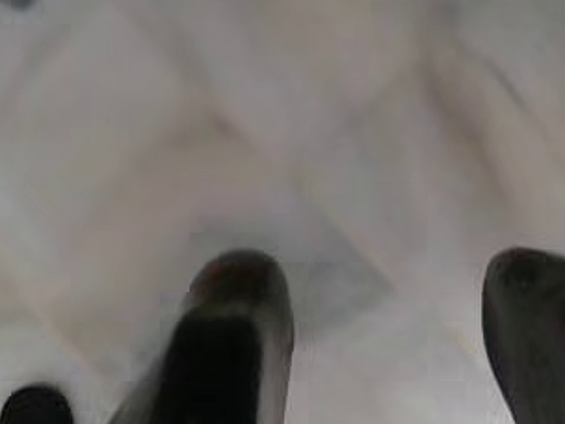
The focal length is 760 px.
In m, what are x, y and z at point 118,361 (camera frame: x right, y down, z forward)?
(-0.147, 0.135, 0.680)

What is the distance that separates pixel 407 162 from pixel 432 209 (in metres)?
0.048

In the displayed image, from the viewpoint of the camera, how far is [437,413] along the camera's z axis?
643 mm

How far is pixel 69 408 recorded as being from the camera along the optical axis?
0.678m

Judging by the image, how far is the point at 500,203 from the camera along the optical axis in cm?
66.9

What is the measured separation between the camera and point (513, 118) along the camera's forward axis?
0.681 m

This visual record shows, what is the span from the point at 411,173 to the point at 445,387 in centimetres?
19.2

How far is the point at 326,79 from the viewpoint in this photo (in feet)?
2.329

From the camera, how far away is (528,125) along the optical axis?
0.678m

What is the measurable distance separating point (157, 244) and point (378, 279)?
0.205 m

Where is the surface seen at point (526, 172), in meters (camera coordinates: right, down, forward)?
(0.221, -0.036, 0.671)

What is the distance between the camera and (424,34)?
706 millimetres

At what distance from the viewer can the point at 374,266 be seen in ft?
2.206

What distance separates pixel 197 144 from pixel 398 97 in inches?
7.57

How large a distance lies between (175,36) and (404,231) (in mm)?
292

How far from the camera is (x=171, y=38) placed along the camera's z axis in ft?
2.424

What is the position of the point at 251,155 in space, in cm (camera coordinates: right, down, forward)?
(-2.8, -5.2, 70.4)

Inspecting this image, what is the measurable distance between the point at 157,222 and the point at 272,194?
11.0cm
